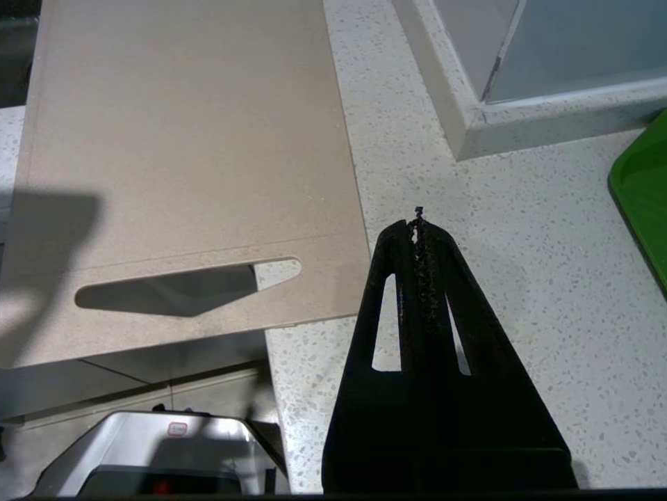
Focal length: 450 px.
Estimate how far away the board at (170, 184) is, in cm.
33.1
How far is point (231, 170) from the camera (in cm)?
32.9
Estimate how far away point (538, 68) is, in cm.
29.6
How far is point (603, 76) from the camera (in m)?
0.323
